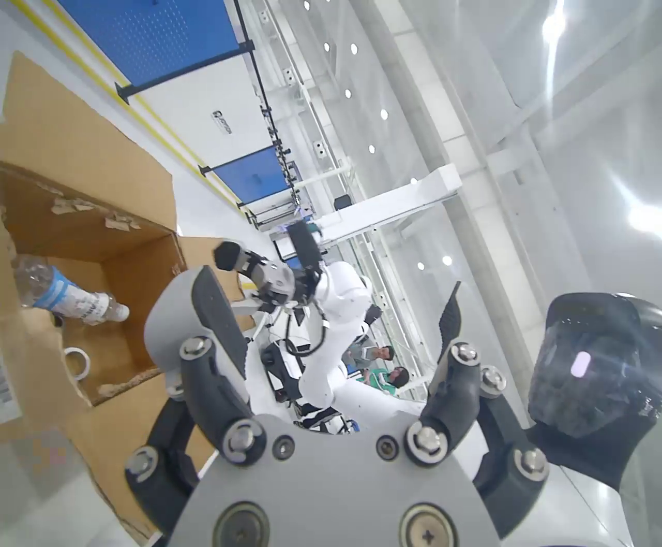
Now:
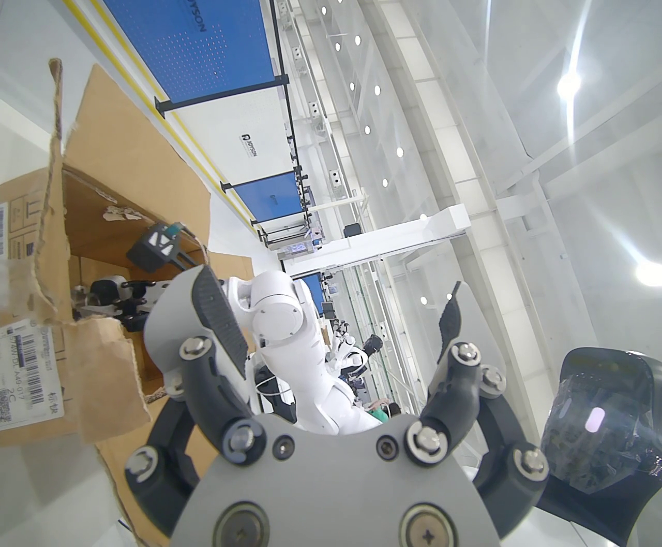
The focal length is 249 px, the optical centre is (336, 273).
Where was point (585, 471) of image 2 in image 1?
[573, 416]
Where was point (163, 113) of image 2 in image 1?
[127, 98]
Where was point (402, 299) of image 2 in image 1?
[399, 266]
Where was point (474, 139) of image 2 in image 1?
[460, 93]
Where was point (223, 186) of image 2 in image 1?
[202, 170]
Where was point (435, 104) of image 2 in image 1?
[416, 58]
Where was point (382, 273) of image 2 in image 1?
[377, 243]
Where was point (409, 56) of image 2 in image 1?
[384, 8]
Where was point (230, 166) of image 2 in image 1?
[206, 147]
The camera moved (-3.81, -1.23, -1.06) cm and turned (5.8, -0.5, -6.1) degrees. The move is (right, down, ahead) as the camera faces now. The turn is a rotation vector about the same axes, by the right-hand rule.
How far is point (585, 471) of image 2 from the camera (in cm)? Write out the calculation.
Match in image 1: (573, 416)
Lens distortion: too large to triangulate
Depth ≈ 27.7 cm
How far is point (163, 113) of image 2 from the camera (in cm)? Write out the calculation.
Match in image 1: (127, 98)
Lens distortion: too large to triangulate
Depth ≈ 207.1 cm
